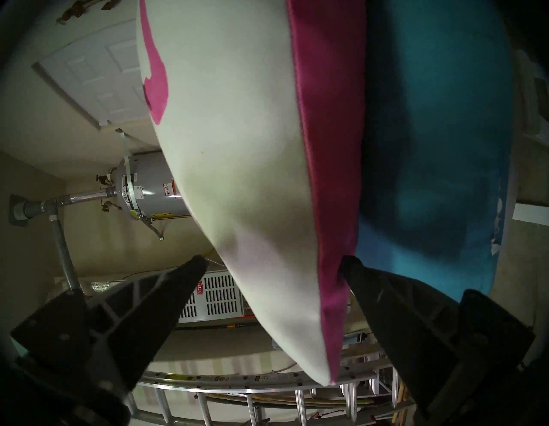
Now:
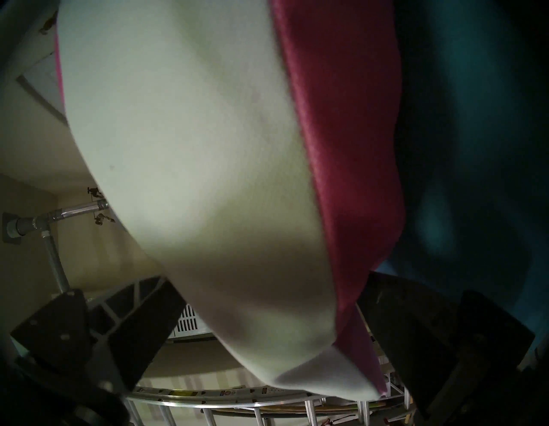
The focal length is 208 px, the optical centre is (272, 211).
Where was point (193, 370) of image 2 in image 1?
[189, 356]
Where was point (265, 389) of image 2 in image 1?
[258, 377]
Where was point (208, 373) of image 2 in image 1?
[204, 360]
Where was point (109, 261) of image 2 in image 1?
[113, 247]
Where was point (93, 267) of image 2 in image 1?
[97, 252]
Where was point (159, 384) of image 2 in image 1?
[156, 368]
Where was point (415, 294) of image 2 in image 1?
on the gripper
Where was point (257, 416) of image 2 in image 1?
[249, 404]
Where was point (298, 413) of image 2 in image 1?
[289, 405]
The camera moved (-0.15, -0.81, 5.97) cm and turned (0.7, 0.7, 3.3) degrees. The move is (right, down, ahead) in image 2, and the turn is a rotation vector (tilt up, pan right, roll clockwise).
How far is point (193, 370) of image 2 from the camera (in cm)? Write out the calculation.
Match in image 1: (189, 356)
Lens distortion: too large to triangulate
Depth ≈ 137.4 cm
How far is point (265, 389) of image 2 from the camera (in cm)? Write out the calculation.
Match in image 1: (258, 377)
Lens distortion: too large to triangulate
Depth ≈ 109.6 cm
